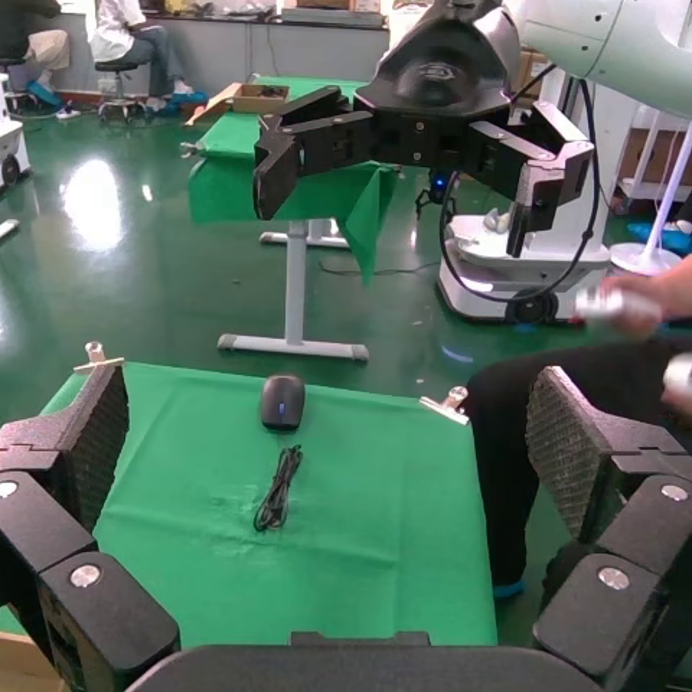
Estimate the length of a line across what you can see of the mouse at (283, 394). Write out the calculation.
True span ≈ 8.0 cm
Edges: (283, 375), (283, 430)
Apparent span = 430 − 375 = 55 px
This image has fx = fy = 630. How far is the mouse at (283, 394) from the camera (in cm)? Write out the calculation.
Distance = focal length × true span / apparent span = 630 × 8.0 / 55 = 91.6 cm
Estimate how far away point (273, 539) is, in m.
0.70
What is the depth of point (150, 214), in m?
3.52
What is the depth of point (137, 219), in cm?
343.9
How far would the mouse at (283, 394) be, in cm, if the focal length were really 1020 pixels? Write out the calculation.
Distance = focal length × true span / apparent span = 1020 × 8.0 / 55 = 148.4 cm
